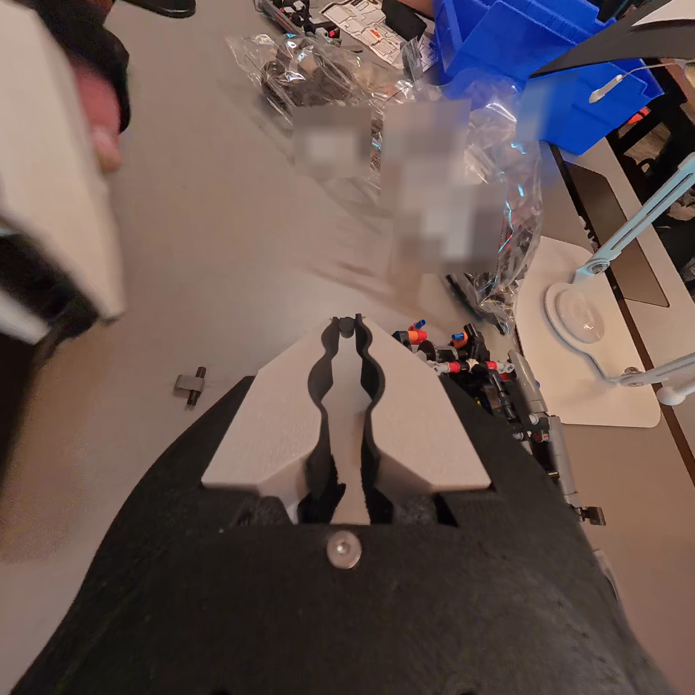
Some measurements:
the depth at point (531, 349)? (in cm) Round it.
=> Close to 28 centimeters.
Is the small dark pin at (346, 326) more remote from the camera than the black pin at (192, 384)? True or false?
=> False
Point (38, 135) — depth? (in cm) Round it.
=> Its depth is about 6 centimeters.
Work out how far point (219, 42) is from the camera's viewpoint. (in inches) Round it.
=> I'd say 12 inches.
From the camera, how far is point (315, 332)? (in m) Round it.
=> It's roughly 0.12 meters from the lens.
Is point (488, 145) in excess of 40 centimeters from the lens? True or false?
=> False
